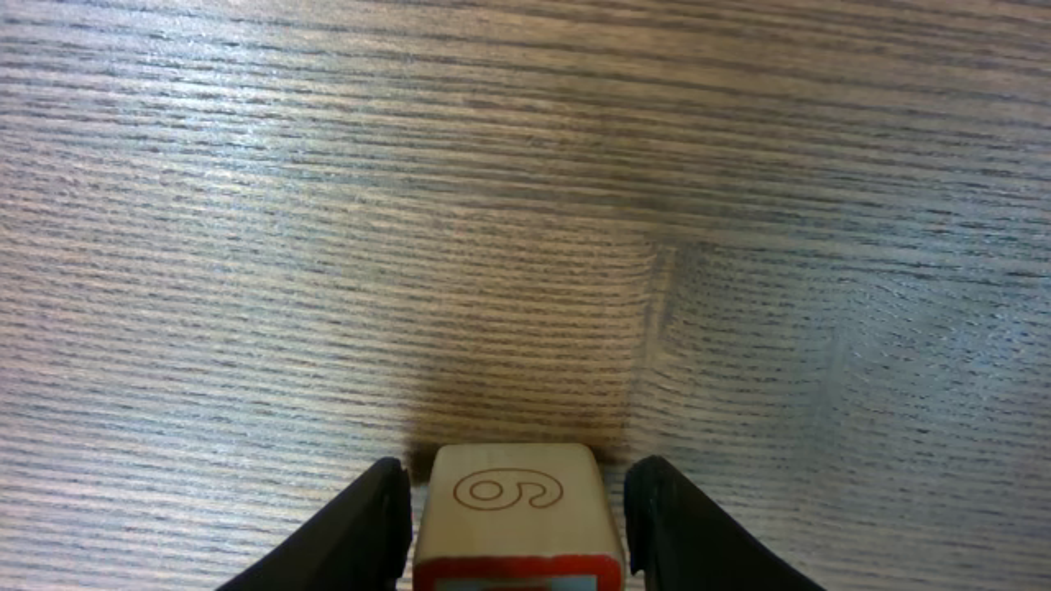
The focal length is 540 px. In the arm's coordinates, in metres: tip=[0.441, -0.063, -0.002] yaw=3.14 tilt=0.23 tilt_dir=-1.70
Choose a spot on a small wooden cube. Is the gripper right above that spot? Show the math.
Small wooden cube: at (516, 527)
Where the gripper would land: (521, 485)
Gap right in the image: about -0.001 m
Gap up in the image: about 0.002 m
Image right, in the arm's axes = (cos(yaw), sin(yaw)) = (cos(3.14), sin(3.14)) = (-1.000, 0.002)
Image up, in the arm's axes = (-sin(yaw), cos(yaw)) = (-0.002, -1.000)
Move = gap right * image right + gap up * image up = -0.001 * (-1.000, 0.002) + 0.002 * (-0.002, -1.000) = (0.001, -0.002) m
Goal = tip + move = (0.441, -0.063) + (0.001, -0.002) = (0.442, -0.065) m
Length of the move = sqrt(0.001^2 + (-0.002)^2) = 0.002 m
Lined up (within 0.02 m)? 0.002 < 0.02, so yes
